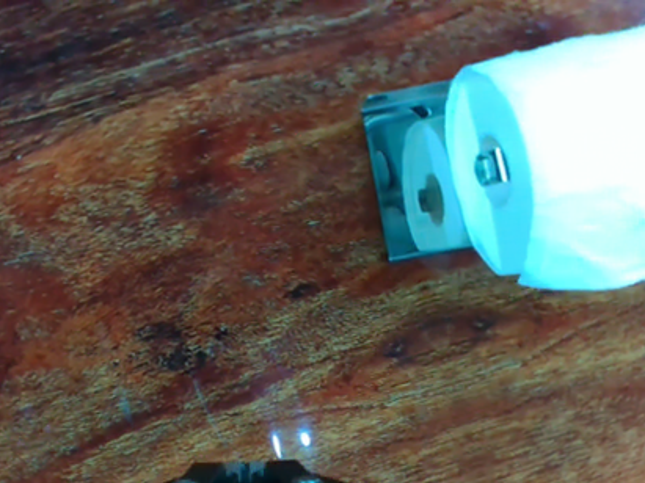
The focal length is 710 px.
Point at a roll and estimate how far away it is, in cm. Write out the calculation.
Position in the image: (609, 112)
Edges: (583, 38), (626, 284)
Apparent size = √((626 − 583)² + (284 − 38)²) = 250 px
True size ≈ 12.3 cm
Distance = focal length × true size ÷ apparent size = 710 × 12.3 ÷ 250 = 34.9 cm
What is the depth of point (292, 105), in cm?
43.6
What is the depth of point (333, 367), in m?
0.446
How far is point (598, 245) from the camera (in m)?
0.341
